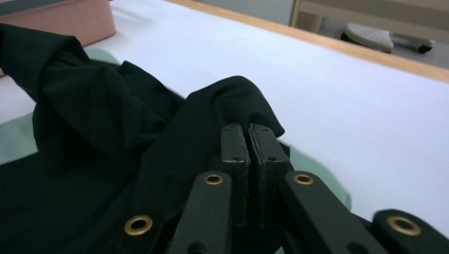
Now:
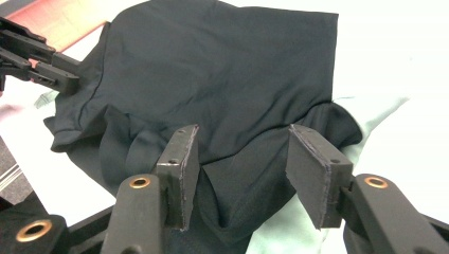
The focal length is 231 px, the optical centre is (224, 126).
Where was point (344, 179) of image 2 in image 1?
on the gripper
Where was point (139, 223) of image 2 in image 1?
on the gripper
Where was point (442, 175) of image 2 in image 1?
out of view
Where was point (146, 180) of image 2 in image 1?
on the gripper
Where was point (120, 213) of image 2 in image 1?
on the gripper
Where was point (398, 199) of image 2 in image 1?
on the gripper
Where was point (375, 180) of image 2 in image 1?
on the gripper
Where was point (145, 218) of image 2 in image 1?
on the gripper
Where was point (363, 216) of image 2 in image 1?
on the gripper
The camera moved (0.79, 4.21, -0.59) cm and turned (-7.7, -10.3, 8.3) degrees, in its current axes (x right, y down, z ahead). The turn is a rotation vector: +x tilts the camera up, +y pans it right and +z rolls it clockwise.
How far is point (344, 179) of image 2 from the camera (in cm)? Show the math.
Same point in image 1: it moves with the camera, so can't triangulate
Depth ≈ 6.9 cm
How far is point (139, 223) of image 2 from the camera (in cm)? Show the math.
Same point in image 1: it moves with the camera, so can't triangulate
Depth ≈ 5.3 cm
